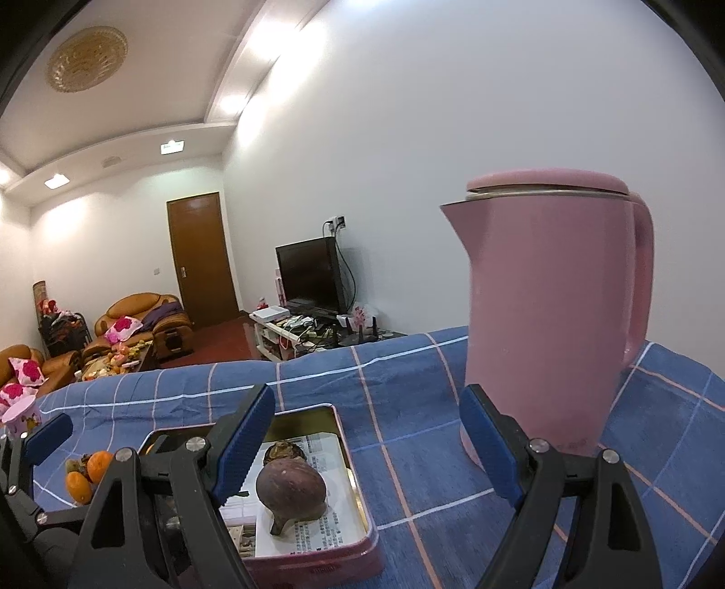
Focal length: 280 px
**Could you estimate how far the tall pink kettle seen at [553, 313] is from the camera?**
4.8 in

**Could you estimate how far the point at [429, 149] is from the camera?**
39.7 in

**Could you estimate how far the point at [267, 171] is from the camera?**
90.6 in

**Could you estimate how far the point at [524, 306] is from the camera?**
5.4 in

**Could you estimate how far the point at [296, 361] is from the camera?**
12.3 in

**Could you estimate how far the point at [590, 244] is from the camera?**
4.0 in

